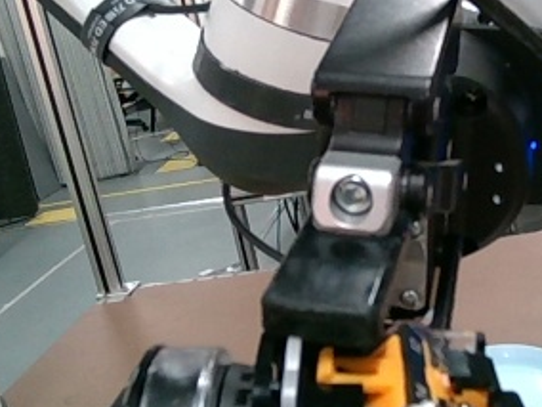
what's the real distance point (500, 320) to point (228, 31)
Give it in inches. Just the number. 32.6
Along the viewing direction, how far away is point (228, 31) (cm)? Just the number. 27.6
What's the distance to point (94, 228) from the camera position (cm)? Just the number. 142.0
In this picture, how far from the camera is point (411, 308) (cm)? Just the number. 20.6
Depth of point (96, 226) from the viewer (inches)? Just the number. 56.0
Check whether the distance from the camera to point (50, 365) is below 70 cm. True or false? false
